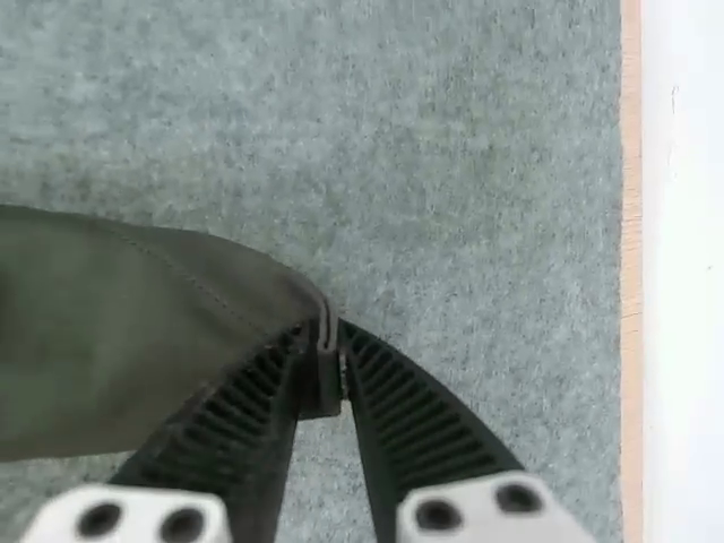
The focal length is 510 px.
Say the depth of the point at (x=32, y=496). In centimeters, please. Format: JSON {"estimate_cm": 16.1}
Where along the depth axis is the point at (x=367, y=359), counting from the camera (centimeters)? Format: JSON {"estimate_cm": 11.9}
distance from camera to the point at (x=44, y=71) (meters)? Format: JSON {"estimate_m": 0.149}
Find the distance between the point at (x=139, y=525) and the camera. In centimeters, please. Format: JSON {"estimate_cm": 7.0}
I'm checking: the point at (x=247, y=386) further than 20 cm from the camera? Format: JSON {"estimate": false}
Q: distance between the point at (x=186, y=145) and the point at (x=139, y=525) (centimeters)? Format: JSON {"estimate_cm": 12.5}
